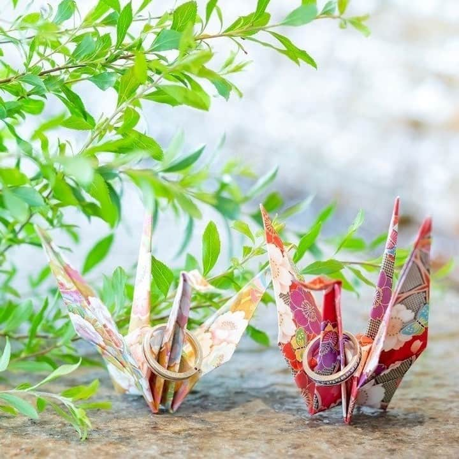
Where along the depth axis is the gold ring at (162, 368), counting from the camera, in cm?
39.0 cm from the camera.
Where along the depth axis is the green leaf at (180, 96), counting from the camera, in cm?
34.6 cm from the camera.
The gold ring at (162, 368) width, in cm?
It measures about 2.3 cm.
